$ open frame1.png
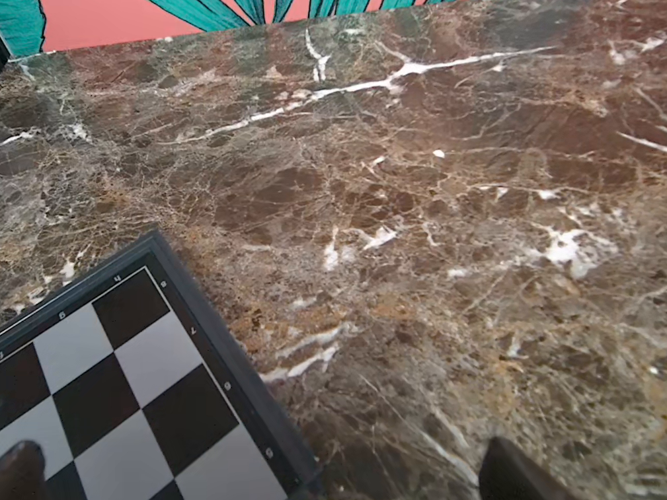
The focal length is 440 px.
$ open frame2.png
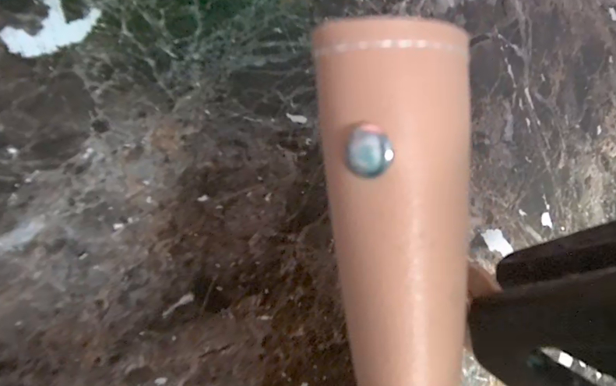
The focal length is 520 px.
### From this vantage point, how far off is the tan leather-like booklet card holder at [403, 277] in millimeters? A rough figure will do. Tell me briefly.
Roughly 69 mm.

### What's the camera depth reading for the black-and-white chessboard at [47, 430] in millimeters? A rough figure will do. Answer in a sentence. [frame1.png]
It's about 158 mm away.

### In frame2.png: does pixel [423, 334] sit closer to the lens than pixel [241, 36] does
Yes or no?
yes

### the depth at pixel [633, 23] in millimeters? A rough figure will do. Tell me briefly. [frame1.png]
357 mm from the camera.

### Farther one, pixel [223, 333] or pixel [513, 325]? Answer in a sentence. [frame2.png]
Pixel [223, 333], it's more distant.

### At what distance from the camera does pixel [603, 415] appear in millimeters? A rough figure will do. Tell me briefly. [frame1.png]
Around 206 mm.

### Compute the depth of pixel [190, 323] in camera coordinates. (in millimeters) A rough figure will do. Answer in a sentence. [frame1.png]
I'd say 183 mm.

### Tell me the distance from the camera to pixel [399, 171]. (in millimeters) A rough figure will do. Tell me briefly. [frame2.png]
68 mm.

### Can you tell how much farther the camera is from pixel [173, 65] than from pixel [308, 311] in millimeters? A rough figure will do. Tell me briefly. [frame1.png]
by 120 mm

